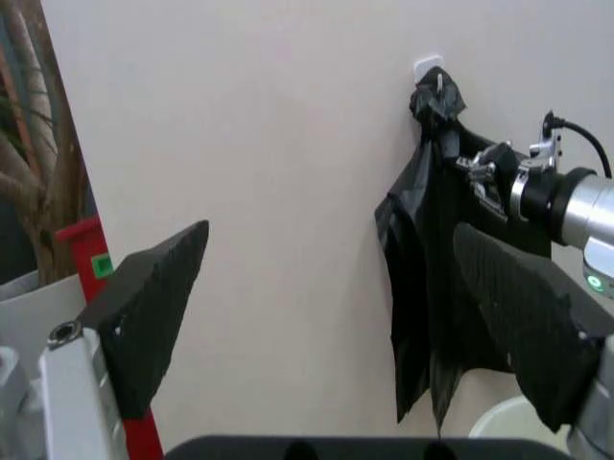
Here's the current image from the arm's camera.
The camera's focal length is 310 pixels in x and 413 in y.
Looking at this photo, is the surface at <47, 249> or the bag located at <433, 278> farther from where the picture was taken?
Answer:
surface at <47, 249>
